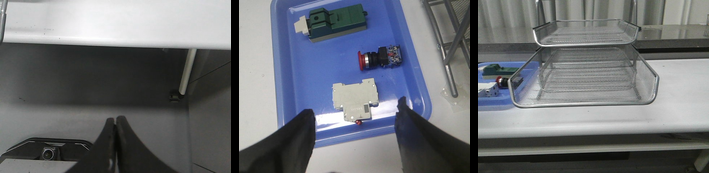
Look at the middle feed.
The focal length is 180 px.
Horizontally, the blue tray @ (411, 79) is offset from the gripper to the right.
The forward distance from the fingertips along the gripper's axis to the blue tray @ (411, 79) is 0.188 m.
